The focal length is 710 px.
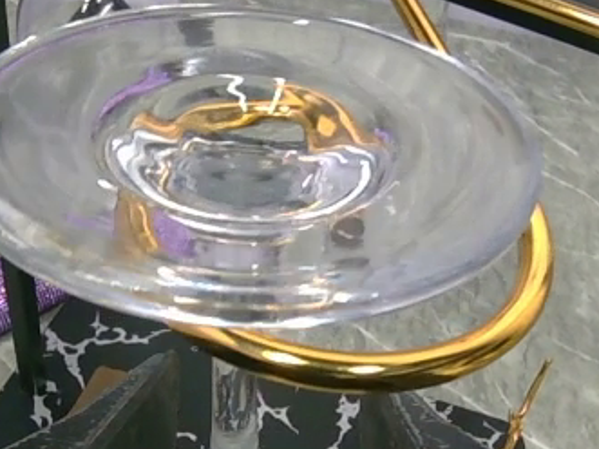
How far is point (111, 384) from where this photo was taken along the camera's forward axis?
363 millimetres

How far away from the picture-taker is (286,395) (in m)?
0.37

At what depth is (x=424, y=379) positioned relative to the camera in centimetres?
7.7

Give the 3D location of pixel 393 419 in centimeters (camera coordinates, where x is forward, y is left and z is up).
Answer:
(10.6, -1.4, -3.0)

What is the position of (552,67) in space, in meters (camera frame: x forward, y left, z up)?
(0.688, -0.240, 0.147)

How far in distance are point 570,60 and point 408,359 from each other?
2.285 feet

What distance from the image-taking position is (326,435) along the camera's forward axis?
350 mm

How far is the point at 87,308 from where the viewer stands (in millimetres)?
399

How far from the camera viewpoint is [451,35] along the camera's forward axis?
0.72m

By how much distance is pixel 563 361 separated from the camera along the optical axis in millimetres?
423

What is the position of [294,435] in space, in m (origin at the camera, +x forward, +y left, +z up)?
(0.349, 0.003, -0.106)

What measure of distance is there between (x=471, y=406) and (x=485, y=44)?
430 millimetres

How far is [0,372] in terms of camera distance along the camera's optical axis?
0.38 metres

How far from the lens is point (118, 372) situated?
36.8cm
